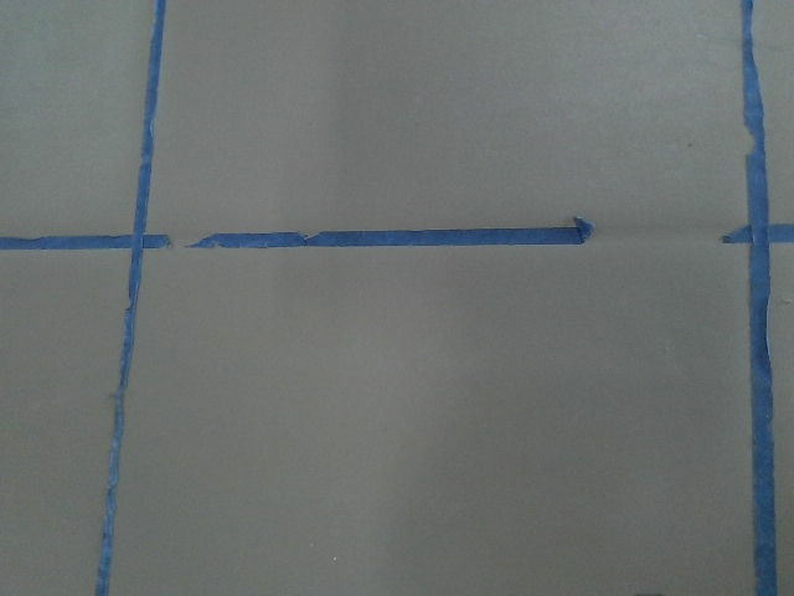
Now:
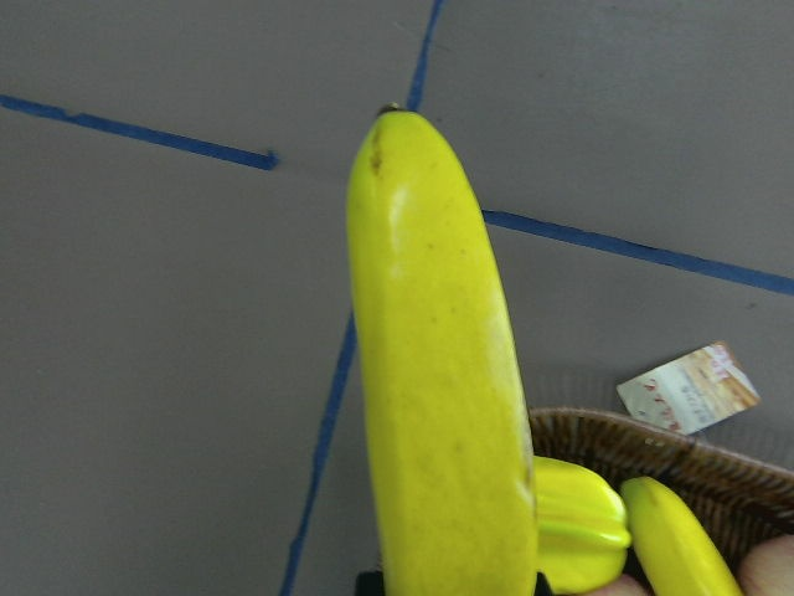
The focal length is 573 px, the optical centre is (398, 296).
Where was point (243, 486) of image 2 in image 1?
out of view
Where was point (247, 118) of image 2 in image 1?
[536, 189]
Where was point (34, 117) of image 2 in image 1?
[261, 250]
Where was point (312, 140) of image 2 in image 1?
[631, 195]
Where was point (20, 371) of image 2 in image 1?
[311, 565]
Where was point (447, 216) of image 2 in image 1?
out of view
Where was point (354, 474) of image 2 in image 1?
out of view
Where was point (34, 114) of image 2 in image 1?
[261, 247]
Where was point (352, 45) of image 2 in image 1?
[650, 73]
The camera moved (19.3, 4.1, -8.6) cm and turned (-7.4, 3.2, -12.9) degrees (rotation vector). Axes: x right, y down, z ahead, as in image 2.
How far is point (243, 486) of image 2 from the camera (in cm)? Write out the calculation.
Match in image 1: out of view, so can't triangulate
Estimated depth: about 41.3 cm
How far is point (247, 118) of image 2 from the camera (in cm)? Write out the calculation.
Match in image 1: (536, 189)
Lens distortion: small
With the camera's turn undone = (536, 189) rotated by (7.4, -3.2, 12.9) degrees = (535, 144)
Disparity in x = 535 - 247 = 288 px
Pixels from centre = 535 - 398 = 137 px
Depth = (focal length * move right - pixels from centre * move ahead) / disparity = (573 * 19.3 - 137 * (-8.6)) / 288 = (11058.9 - (-1178.2)) / 288 = 12237.1 / 288 = 42.5 cm
